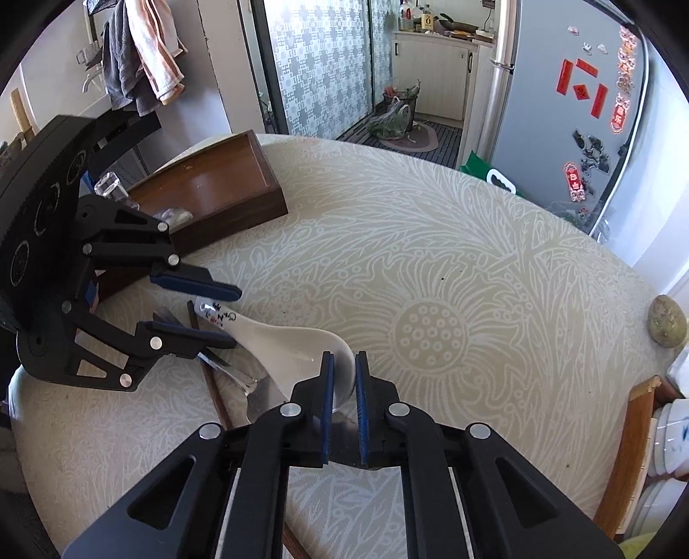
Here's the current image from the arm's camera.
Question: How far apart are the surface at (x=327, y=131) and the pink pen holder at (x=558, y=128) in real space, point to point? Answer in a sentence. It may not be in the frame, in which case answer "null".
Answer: null

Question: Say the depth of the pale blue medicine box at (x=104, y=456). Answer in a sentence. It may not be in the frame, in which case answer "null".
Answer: null

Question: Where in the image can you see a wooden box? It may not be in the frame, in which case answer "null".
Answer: (x=215, y=189)

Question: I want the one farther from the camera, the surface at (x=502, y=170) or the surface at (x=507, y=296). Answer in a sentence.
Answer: Between the surface at (x=502, y=170) and the surface at (x=507, y=296), the one lying at greater depth is the surface at (x=502, y=170).

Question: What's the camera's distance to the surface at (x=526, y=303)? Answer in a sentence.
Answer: The camera sees the surface at (x=526, y=303) at a depth of 155 mm.

